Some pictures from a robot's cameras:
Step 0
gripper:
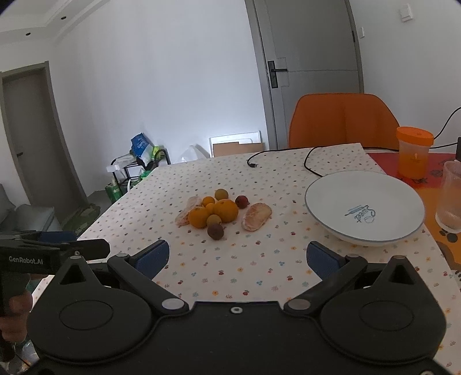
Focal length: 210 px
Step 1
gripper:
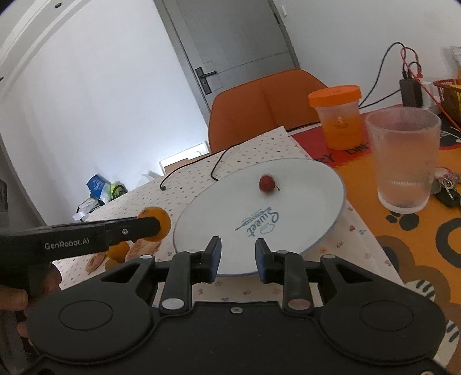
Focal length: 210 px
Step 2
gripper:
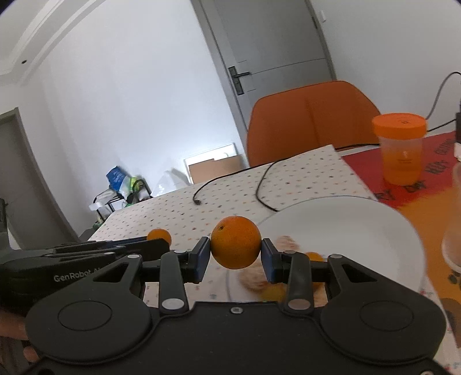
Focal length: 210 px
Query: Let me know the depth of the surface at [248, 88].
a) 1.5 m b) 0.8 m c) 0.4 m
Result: a)
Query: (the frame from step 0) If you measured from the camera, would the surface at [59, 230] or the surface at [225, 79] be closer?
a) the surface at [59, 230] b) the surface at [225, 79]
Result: a)
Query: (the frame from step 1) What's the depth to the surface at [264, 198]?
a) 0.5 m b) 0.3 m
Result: b)
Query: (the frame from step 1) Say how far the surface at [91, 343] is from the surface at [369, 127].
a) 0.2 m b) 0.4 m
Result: a)
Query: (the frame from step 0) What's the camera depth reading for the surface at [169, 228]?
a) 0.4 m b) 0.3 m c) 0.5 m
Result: a)
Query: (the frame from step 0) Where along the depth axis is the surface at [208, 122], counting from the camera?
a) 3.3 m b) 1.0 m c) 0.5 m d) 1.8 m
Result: d)
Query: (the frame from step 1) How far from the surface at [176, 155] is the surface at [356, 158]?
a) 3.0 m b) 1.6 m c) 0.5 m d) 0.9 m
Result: b)
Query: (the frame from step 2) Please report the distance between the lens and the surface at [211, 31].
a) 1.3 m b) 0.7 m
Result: a)
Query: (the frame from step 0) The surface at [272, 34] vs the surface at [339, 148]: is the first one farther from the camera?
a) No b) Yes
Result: b)
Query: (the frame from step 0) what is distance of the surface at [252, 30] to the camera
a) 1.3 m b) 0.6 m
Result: a)
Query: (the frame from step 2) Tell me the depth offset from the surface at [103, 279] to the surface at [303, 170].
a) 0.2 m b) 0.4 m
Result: b)
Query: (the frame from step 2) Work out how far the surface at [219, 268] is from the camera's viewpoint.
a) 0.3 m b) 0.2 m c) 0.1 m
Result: a)
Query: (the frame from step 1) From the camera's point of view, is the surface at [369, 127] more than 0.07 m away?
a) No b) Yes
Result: b)
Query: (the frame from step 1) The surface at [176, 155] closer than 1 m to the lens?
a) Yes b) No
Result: b)
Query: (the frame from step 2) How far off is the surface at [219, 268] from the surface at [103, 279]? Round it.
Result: 0.2 m
